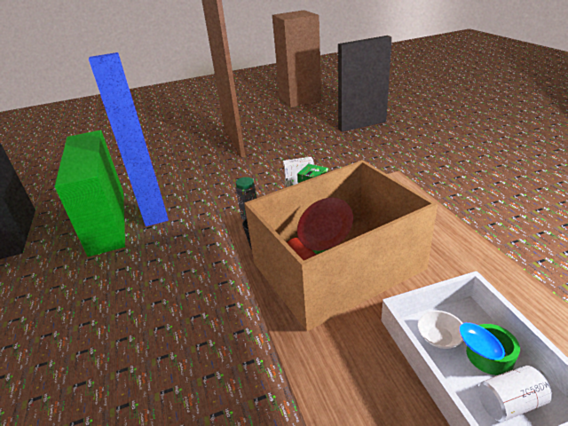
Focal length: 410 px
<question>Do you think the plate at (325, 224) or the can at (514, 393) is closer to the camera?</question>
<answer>the can</answer>
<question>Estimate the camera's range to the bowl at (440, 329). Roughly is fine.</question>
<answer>97 centimeters</answer>
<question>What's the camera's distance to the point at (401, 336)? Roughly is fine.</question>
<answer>92 centimeters</answer>
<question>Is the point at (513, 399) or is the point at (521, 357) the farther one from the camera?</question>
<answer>the point at (521, 357)</answer>
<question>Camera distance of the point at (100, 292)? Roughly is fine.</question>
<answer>213 centimeters</answer>
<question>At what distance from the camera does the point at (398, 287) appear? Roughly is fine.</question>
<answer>110 centimeters</answer>
